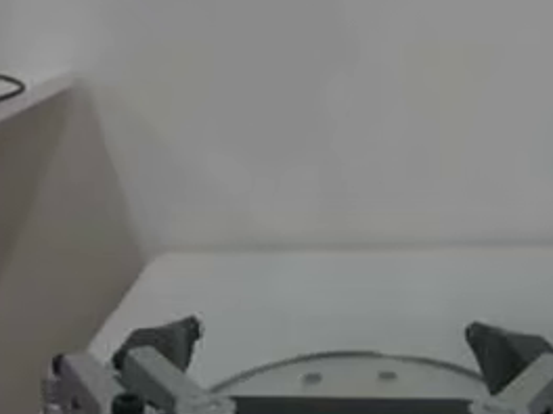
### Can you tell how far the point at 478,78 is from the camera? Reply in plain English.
The camera is separated from the point at 478,78 by 0.659 m.

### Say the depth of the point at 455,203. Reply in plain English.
The point at 455,203 has a depth from the camera of 0.702 m.

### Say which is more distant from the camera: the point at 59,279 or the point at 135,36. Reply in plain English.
Of the point at 59,279 and the point at 135,36, the more remote from the camera is the point at 59,279.

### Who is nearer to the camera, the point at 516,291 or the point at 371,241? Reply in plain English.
Measured from the camera, the closer of the point at 516,291 and the point at 371,241 is the point at 516,291.

